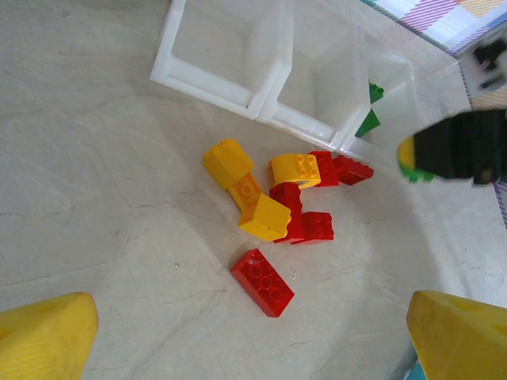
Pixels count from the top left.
Operator: Depth of the red lego at (263, 284) from the viewer? No need to be exact.
Robot: The depth is 31 cm.
Operator: On which side, left or right, of the fingers is the red lego at (263, 284)?
Robot: Should be right.
Operator: Project the fingertip-to-yellow brick at (291, 168) vector onto the approach axis: how long is it? No need to be exact.
Robot: Estimated 26 cm.
